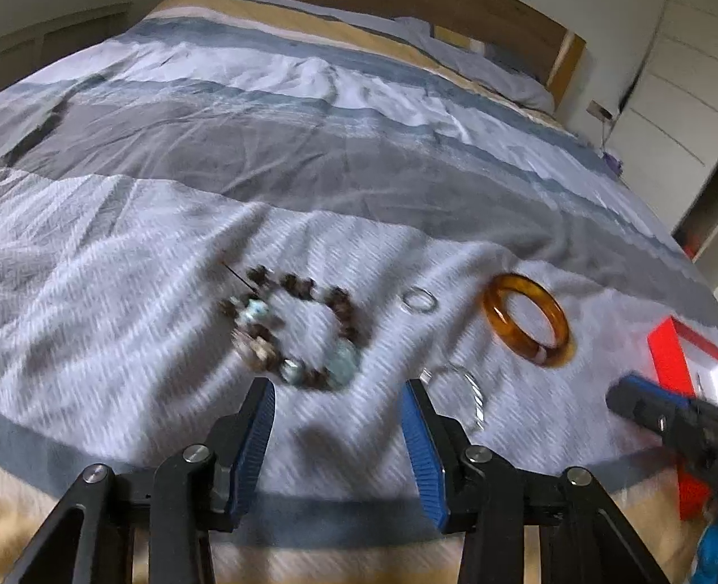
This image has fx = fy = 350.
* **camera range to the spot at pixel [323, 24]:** 0.937 meters
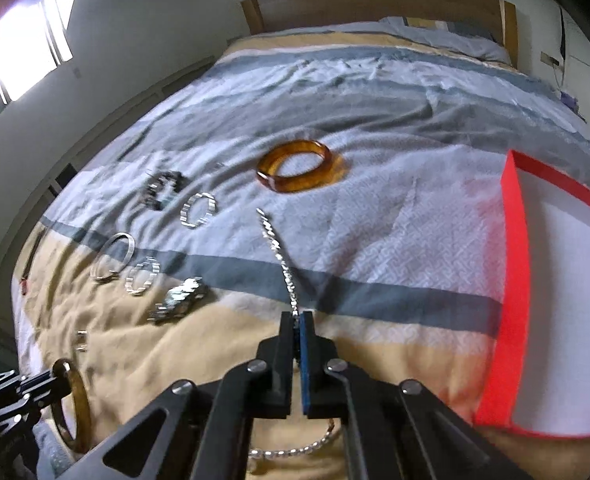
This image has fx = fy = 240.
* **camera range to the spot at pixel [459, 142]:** 0.211 meters
